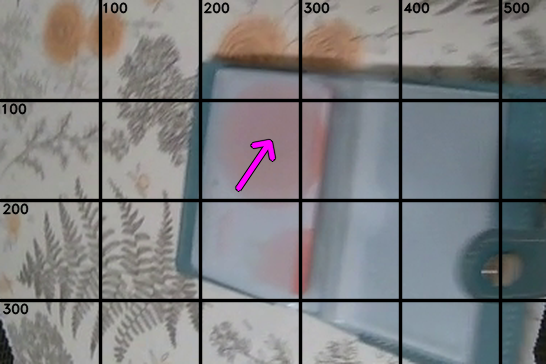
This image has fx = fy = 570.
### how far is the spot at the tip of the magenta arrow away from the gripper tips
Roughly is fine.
about 153mm

